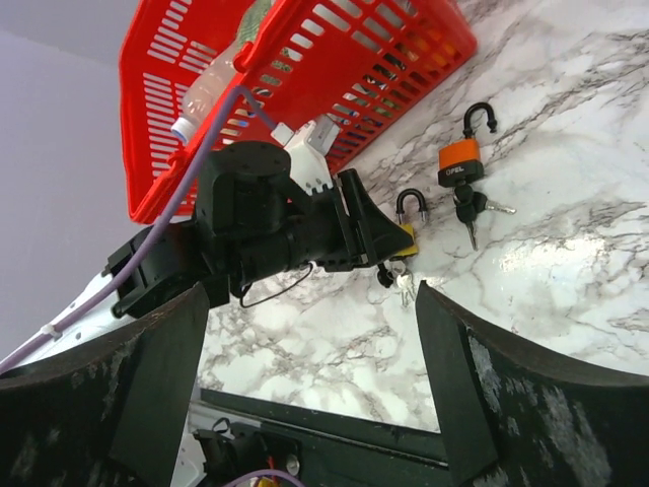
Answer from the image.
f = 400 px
<question>Find the real distance, not the image one, between pixel [306, 354] and pixel [115, 275].
1: 35 cm 2: 4 cm 3: 8 cm 4: 16 cm</question>
<answer>1</answer>
<question>Please verify whether the lens is less than 75 cm from pixel [196, 432].
1: No 2: Yes</question>
<answer>2</answer>
<question>Could you estimate how far pixel [367, 39] is from the camera?
1: 114 cm 2: 37 cm 3: 21 cm 4: 65 cm</question>
<answer>2</answer>
<question>From this vantage point, how far off is pixel [520, 141]?
1: 26 cm 2: 18 cm 3: 40 cm</question>
<answer>3</answer>
